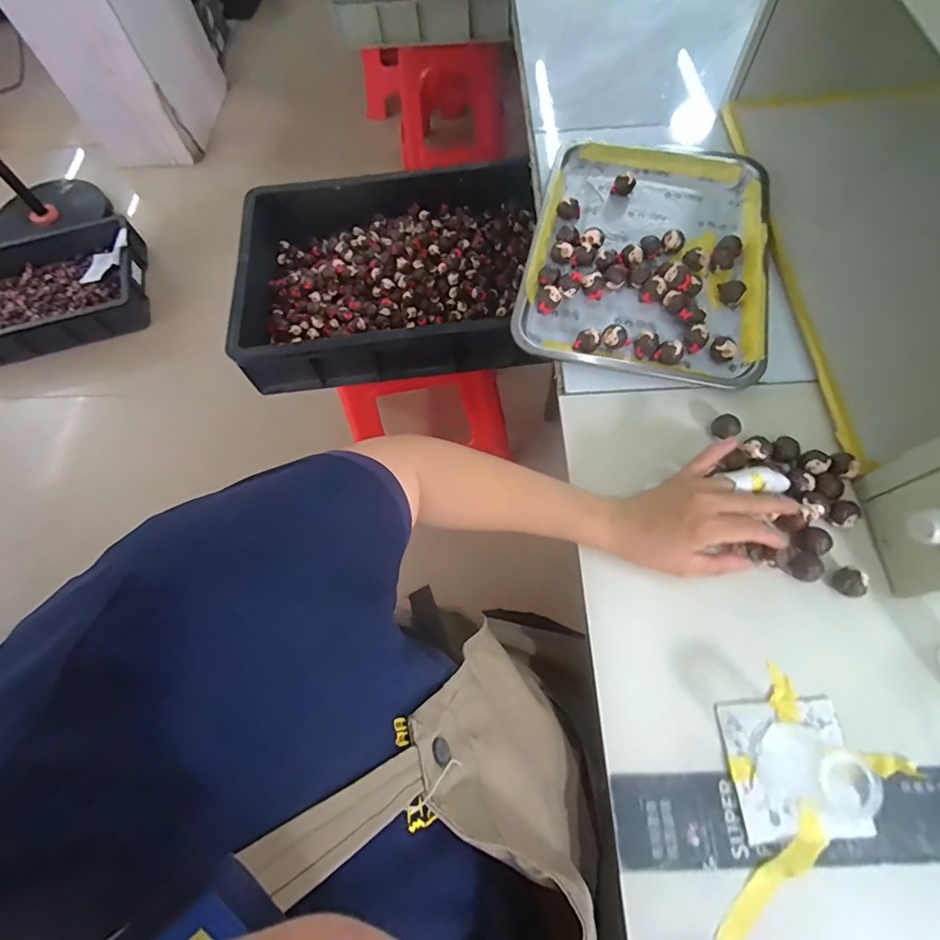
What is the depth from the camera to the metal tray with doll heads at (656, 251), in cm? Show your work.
Opposite edges: (511, 317), (767, 315)
Real size across the line of sight ≈ 30.3 cm
Size in pixels = √((767 - 511)² + (317 - 315)²) = 256 px
Focal length ≈ 480 px
Depth = focal length · real size / size in pixels = 480 · 30.3 / 256 = 56.8 cm
